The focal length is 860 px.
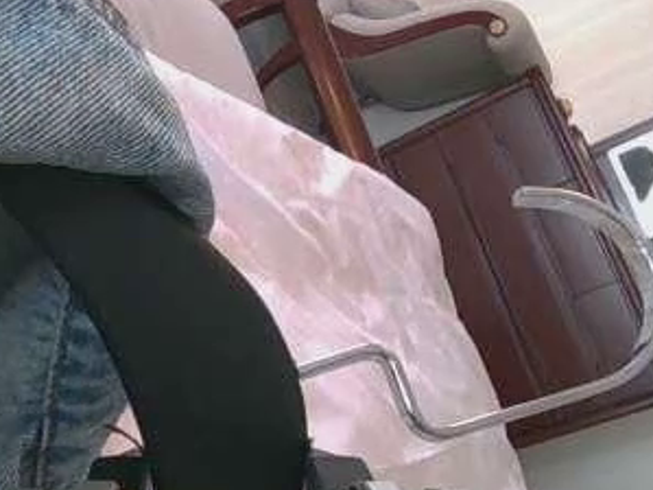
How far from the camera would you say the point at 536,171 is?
296.8 cm

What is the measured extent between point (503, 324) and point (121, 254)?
9.374 ft

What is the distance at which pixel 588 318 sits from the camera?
288.0cm

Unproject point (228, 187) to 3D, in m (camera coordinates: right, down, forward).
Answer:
(-0.097, -0.057, 0.835)

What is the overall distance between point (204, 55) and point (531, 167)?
5.860 ft

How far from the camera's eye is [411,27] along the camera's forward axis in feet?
9.503

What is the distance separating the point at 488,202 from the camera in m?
3.024

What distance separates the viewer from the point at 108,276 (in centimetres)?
18.2

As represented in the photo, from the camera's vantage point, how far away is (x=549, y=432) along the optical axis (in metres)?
2.887

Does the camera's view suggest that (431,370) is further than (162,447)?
Yes

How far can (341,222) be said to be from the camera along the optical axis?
1111 mm

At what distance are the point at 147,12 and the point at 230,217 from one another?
60.3cm

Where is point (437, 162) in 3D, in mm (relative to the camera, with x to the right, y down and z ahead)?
(377, -284, 3099)

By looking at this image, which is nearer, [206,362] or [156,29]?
[206,362]

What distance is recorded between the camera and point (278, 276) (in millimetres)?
875

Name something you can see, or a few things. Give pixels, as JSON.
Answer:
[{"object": "slim black triangular coat hanger", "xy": [162, 372]}]
